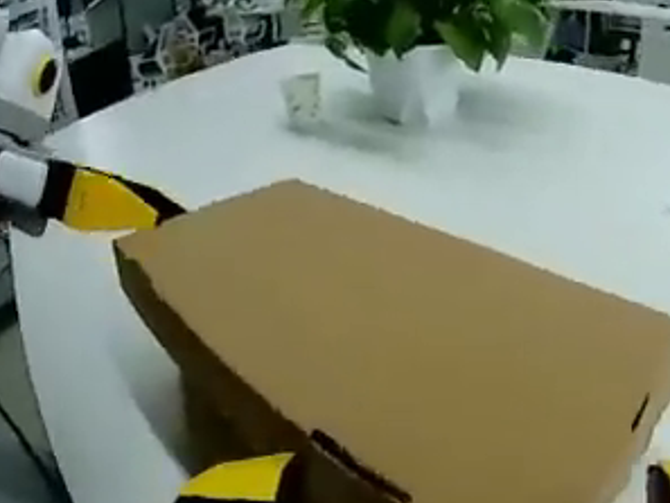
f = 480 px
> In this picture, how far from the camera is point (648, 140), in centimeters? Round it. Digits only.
56
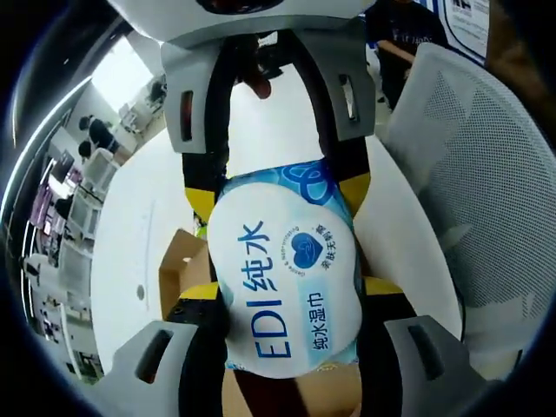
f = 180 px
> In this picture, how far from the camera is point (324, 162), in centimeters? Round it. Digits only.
11
